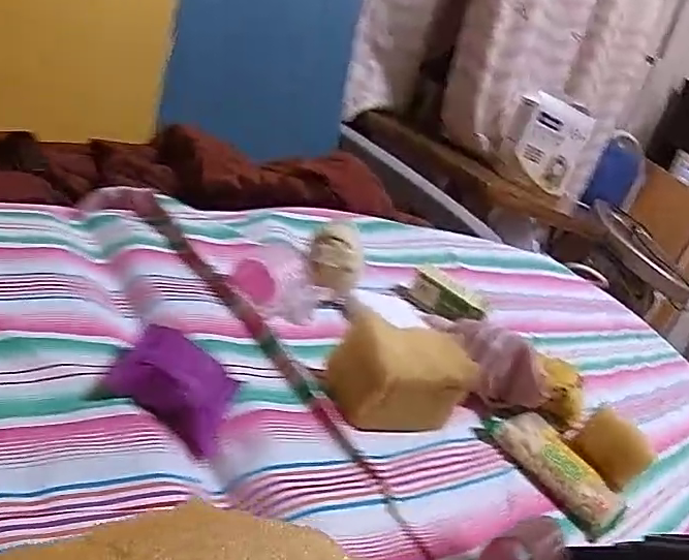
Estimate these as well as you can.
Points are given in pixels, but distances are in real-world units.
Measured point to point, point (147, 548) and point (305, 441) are 0.21 m apart.
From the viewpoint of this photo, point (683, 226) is 2.23 m away.
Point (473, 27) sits 1.33 m from the camera.
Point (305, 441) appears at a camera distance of 0.32 m.
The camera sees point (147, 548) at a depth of 0.11 m.
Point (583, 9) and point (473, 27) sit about 0.46 m from each other.
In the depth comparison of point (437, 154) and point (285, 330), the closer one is point (285, 330).
